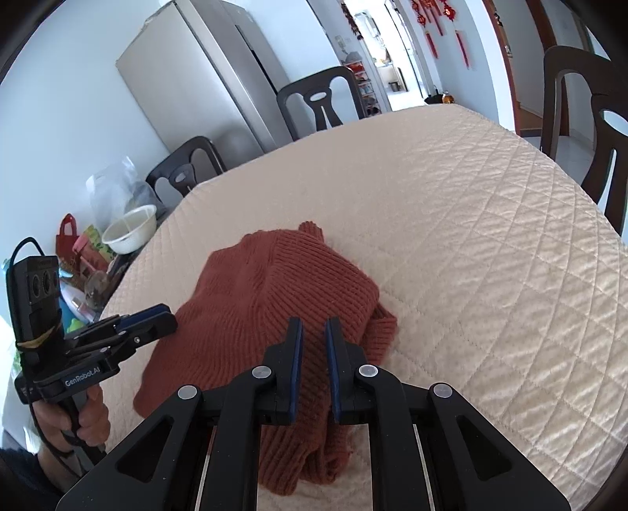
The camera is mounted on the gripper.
- Tell me if pixel [309, 178] is nearer to the camera than 9in.
- no
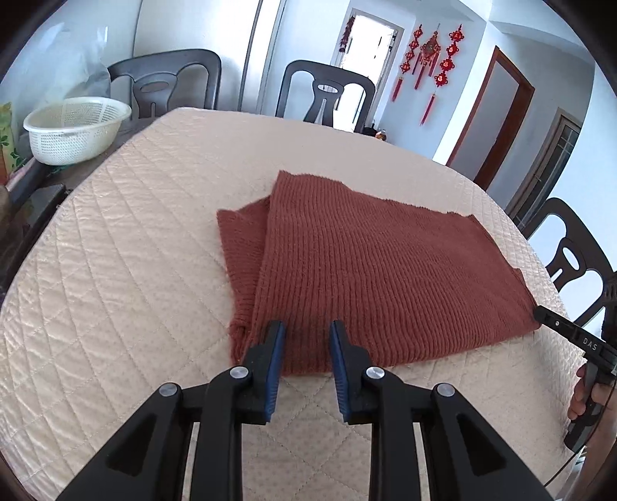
- Tell me if pixel [437, 92] is nearer to the camera than 30in.
- no
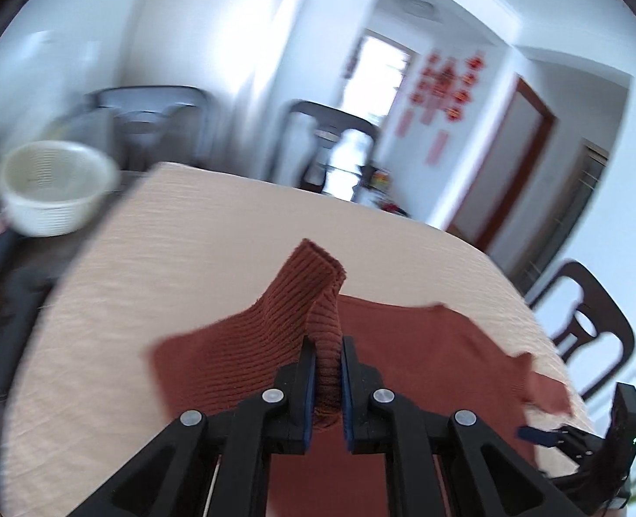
- Tell me if pixel [520, 135] is nearer to the camera than 57in.
- no
